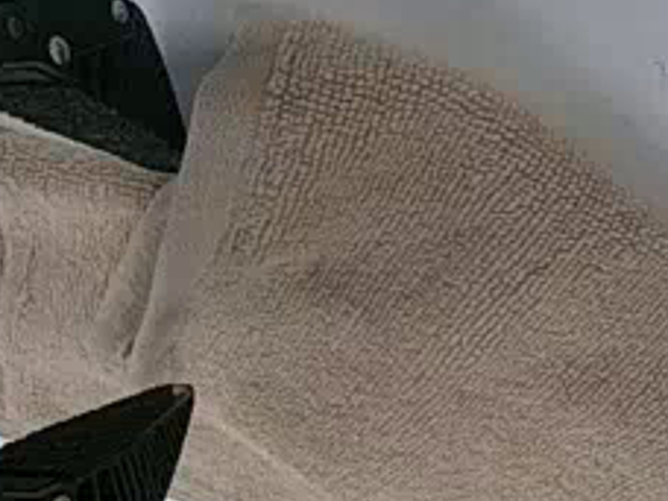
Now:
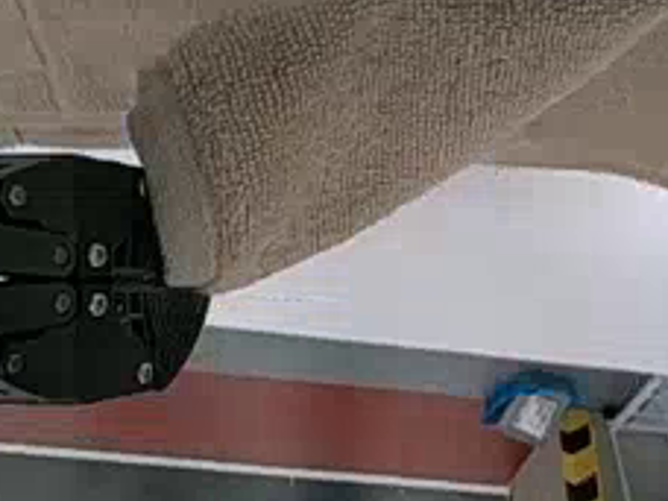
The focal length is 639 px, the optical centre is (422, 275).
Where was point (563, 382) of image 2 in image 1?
out of view
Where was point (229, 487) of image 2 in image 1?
out of view
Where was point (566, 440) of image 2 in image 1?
out of view
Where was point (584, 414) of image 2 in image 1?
out of view
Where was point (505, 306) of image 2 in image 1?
out of view
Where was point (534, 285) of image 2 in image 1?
out of view
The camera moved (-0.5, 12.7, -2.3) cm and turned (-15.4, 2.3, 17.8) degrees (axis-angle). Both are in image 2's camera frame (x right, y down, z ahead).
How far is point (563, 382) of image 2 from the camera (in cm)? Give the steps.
In image 1: out of view, so can't triangulate
Depth by eye ≈ 217.2 cm
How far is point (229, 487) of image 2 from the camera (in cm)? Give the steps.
In image 1: out of view, so can't triangulate
Depth by eye ≈ 319.8 cm
